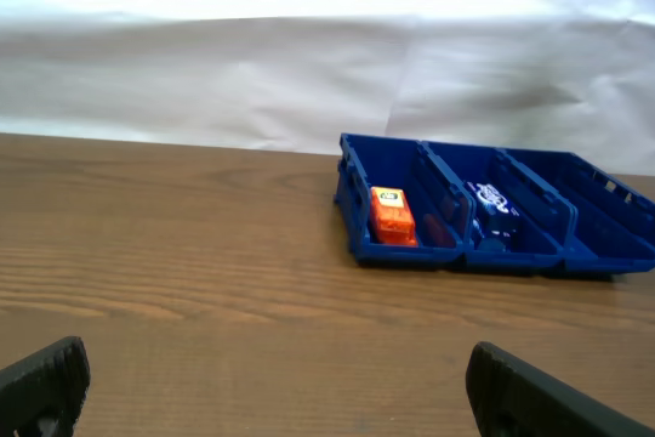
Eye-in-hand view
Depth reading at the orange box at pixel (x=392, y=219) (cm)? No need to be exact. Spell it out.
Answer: thirty-nine centimetres
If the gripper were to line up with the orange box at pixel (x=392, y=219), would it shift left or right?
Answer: right
